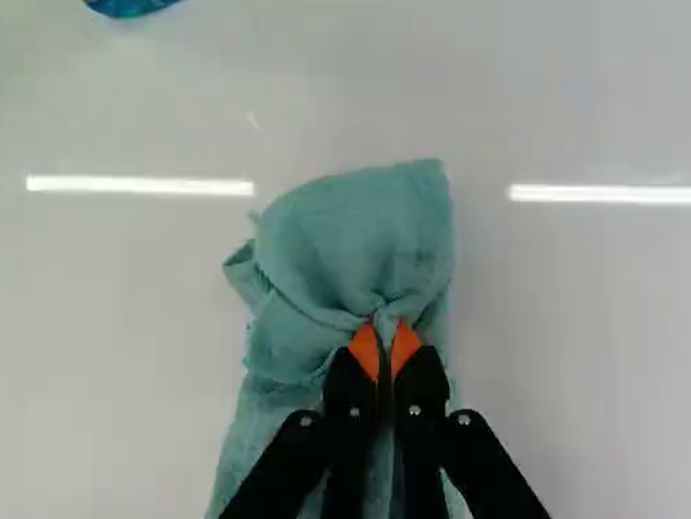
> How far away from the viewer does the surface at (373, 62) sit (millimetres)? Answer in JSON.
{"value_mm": 249}
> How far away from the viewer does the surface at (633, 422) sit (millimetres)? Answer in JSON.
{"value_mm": 171}
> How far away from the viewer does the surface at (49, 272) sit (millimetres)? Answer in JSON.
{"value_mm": 250}
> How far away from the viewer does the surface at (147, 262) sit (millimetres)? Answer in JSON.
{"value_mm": 240}
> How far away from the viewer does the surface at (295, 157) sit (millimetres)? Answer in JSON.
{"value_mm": 243}
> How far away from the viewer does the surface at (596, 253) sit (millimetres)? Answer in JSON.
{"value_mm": 196}
